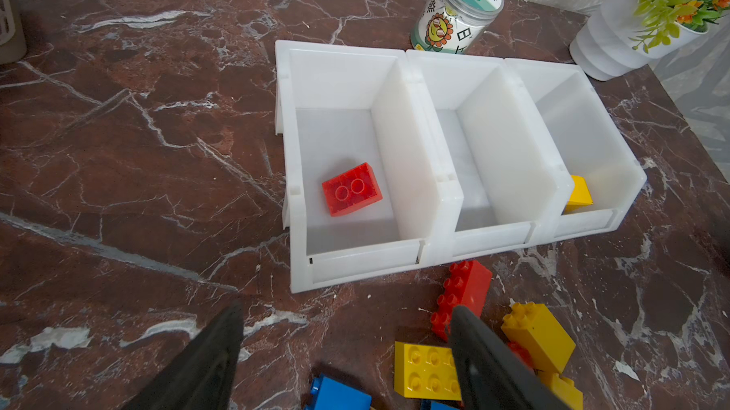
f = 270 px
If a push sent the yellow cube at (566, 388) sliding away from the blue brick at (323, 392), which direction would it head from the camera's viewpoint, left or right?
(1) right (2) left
1
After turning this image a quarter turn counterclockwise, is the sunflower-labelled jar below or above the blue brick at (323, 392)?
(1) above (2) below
1
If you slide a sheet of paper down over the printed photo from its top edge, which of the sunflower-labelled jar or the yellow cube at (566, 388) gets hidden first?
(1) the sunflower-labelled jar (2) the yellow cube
1
